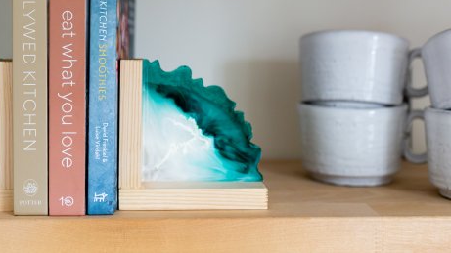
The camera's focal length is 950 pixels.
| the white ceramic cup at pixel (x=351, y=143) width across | 82 mm. |
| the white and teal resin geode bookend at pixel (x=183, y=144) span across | 118 mm. |
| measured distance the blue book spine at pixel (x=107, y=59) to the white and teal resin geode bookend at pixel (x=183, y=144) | 99 mm. |
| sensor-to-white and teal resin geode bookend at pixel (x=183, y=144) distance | 751 mm. |
